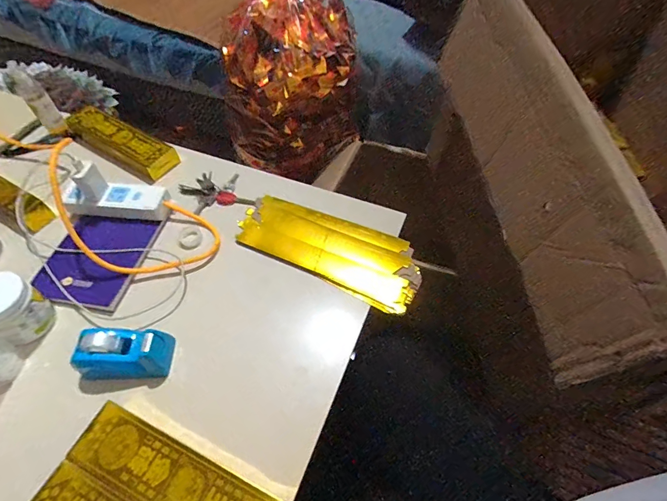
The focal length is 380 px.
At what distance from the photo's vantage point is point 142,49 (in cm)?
136.2

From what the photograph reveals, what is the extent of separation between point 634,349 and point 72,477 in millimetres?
578

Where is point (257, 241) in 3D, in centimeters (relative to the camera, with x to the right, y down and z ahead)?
(-12.7, -1.4, 63.6)

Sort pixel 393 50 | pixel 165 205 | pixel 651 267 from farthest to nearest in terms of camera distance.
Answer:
pixel 393 50, pixel 165 205, pixel 651 267

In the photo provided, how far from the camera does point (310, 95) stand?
930 millimetres

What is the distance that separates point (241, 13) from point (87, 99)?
744 mm

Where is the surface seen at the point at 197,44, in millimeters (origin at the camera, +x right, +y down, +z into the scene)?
(-460, -698, 1286)

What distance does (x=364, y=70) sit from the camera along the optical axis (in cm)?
121.4

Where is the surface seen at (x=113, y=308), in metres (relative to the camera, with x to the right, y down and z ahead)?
(-0.326, 0.087, 0.563)

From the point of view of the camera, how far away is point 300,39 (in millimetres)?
876

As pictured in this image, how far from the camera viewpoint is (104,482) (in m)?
0.41

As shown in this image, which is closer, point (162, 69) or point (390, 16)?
point (390, 16)

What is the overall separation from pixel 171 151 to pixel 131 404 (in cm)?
46.8

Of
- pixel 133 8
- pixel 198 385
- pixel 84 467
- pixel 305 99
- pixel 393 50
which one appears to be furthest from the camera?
pixel 133 8

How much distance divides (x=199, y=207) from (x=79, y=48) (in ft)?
4.08

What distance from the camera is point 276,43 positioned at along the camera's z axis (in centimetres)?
87.4

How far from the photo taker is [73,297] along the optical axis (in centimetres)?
56.6

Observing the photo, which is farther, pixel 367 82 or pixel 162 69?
pixel 162 69

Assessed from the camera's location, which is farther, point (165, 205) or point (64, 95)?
point (64, 95)

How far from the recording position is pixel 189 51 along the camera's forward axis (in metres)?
1.32

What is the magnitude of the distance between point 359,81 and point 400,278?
34.65 inches

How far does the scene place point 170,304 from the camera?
56.8 centimetres

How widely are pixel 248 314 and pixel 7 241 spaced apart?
45.2cm
